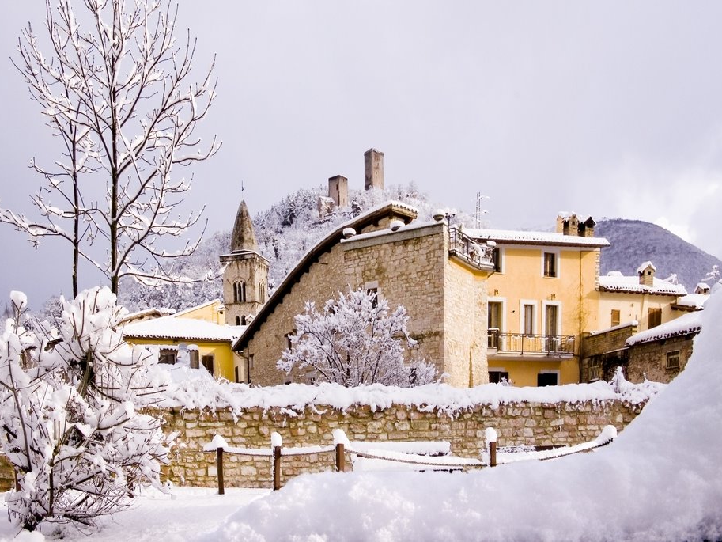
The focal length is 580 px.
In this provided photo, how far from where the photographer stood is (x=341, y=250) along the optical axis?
18.1 m

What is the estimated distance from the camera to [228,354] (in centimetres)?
3285

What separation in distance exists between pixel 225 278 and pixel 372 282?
133 ft

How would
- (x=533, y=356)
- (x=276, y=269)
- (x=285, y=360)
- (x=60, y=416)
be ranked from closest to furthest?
1. (x=60, y=416)
2. (x=285, y=360)
3. (x=533, y=356)
4. (x=276, y=269)

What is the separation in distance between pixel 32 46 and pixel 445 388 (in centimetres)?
829

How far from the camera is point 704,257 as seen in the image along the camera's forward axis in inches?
2680

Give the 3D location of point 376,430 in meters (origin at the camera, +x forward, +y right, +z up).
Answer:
(9.71, 0.25, -2.67)

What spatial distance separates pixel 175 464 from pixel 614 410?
8006 mm

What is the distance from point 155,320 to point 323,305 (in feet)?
51.4

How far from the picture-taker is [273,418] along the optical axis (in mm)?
9535

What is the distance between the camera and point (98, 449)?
4336mm

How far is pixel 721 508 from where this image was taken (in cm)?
177

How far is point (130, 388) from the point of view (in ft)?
15.1

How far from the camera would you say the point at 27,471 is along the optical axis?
4.26 metres

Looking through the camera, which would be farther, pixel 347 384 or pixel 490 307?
pixel 490 307

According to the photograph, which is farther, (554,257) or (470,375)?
(554,257)

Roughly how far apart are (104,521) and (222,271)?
4587mm

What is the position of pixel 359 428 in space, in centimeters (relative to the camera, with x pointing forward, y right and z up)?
(972, -3, -265)

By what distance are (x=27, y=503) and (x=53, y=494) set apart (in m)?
0.17

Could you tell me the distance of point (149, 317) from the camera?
110ft

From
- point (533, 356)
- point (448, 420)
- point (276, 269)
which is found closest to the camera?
point (448, 420)

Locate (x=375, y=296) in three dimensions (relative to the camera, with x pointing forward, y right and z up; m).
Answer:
(16.64, 0.41, -0.73)

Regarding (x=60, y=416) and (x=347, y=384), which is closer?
(x=60, y=416)
